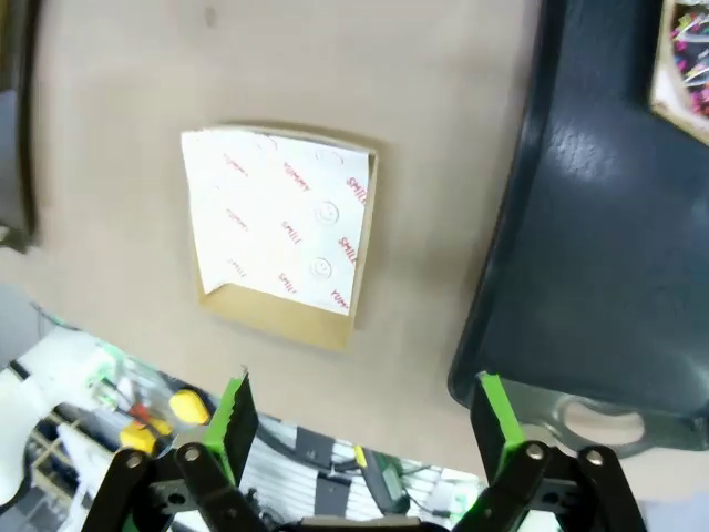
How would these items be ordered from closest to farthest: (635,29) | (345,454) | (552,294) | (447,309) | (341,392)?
(635,29), (552,294), (447,309), (341,392), (345,454)

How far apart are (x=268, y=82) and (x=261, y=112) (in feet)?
0.073

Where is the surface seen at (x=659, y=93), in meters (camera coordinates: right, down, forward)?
(0.167, -0.099, 0.159)

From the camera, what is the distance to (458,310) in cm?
28.3

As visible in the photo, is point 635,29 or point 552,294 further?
point 552,294

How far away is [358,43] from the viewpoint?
0.749 feet

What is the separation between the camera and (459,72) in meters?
0.219

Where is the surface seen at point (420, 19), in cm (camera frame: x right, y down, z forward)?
(4.0, -15.8, 21.2)

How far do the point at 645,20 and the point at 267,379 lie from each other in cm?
41.7

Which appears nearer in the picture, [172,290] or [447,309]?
[447,309]

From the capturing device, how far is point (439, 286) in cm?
28.0

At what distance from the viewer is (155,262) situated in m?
0.345

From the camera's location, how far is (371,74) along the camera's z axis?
0.234 metres

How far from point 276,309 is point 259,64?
0.610ft

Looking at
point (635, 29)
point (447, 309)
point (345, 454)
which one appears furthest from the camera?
point (345, 454)

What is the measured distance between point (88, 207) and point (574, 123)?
433 millimetres

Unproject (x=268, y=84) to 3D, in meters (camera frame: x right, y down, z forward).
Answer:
(-0.061, -0.132, 0.254)

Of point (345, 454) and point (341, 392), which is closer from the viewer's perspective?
point (341, 392)

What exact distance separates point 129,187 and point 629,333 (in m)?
0.434

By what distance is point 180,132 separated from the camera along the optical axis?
287 millimetres

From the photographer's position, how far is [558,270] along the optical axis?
24.3cm

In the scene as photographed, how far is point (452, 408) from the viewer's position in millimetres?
320

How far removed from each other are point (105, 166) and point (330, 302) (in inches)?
9.86
